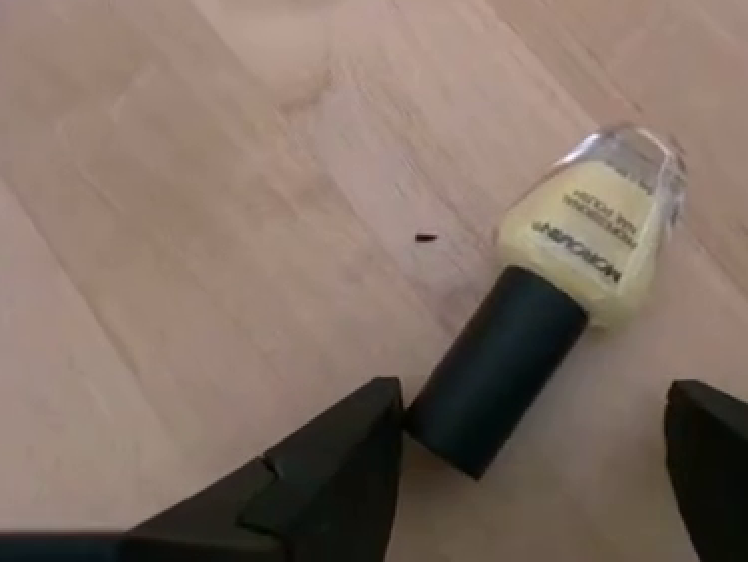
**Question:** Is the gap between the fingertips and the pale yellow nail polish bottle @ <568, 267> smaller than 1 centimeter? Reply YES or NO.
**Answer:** NO

